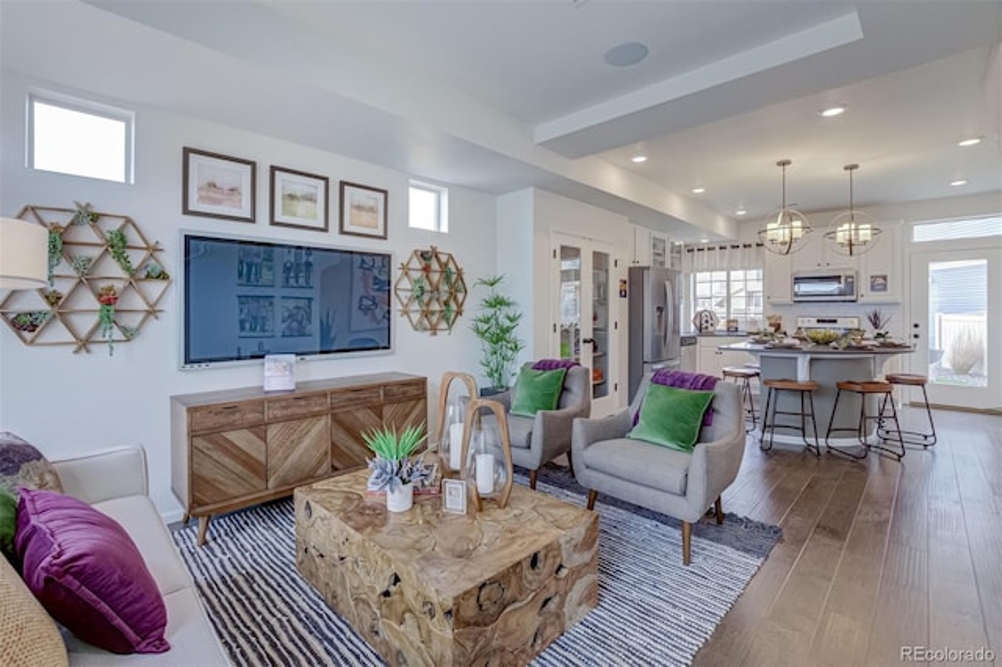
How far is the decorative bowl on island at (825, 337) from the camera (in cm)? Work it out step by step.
Opposite edges: (805, 336), (840, 336)
Actual size ≈ 33.8 cm
Size in the image = 840 - 805 = 35 px
Focal length ≈ 480 px
Distance from the camera = focal length · actual size / size in the image = 480 · 33.8 / 35 = 463.5 cm
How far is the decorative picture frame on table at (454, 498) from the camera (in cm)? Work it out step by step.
Opposite edges: (454, 479), (454, 513)
Actual size ≈ 14.5 cm
Size in the image = 513 - 479 = 34 px
Distance from the camera = focal length · actual size / size in the image = 480 · 14.5 / 34 = 204.7 cm
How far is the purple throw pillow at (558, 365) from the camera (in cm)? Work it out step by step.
Opposite edges: (531, 366), (579, 363)
Actual size ≈ 38.6 cm
Size in the image = √((579 - 531)² + (366 - 363)²) = 48 px
Distance from the camera = focal length · actual size / size in the image = 480 · 38.6 / 48 = 386.0 cm
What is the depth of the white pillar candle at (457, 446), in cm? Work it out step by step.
Opposite edges: (457, 421), (454, 470)
Actual size ≈ 21.4 cm
Size in the image = √((457 - 454)² + (470 - 421)²) = 49 px
Distance from the camera = focal length · actual size / size in the image = 480 · 21.4 / 49 = 209.6 cm
